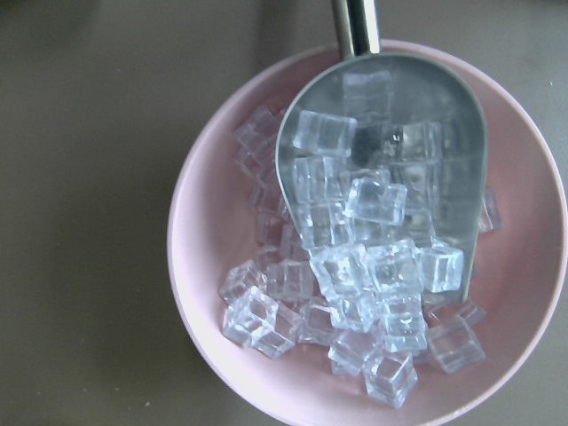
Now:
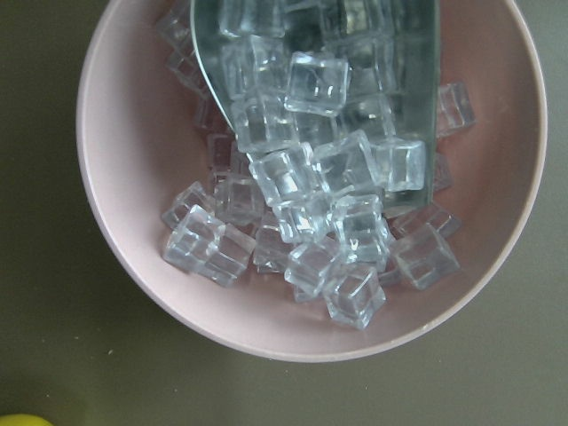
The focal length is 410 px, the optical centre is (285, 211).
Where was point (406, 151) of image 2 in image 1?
[447, 259]
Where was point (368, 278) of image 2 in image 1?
[406, 362]
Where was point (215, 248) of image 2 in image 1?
[269, 327]
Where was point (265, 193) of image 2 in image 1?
[321, 284]
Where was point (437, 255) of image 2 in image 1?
[468, 347]
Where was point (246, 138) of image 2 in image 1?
[309, 237]
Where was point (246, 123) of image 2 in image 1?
[310, 224]
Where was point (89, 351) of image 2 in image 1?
[128, 401]
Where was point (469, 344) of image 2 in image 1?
[478, 411]
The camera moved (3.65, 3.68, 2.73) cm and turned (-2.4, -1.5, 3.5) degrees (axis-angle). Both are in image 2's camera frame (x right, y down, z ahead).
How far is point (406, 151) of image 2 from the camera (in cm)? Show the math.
Match in image 1: (447, 259)
Lens distortion: small
With the camera's turn undone = (447, 259) rotated by (2.4, 1.5, -3.5) degrees = (461, 232)
Shift in y = 232 - 151 = 81 px
Pixels from centre = 232 - 211 = 21 px
Depth = (focal length * move down - pixels from centre * move ahead) / shift = (410 * 3.68 - 21 * 2.73) / 81 = (1508.8 - 57.33) / 81 = 1451.47 / 81 = 17.9 cm
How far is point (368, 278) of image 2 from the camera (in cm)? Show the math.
Match in image 1: (406, 362)
Lens distortion: small
With the camera's turn undone = (406, 362) rotated by (2.4, 1.5, -3.5) degrees = (424, 336)
Shift in y = 336 - 278 = 58 px
Pixels from centre = 336 - 211 = 125 px
Depth = (focal length * move down - pixels from centre * move ahead) / shift = (410 * 3.68 - 125 * 2.73) / 58 = (1508.8 - 341.25) / 58 = 1167.55 / 58 = 20.1 cm
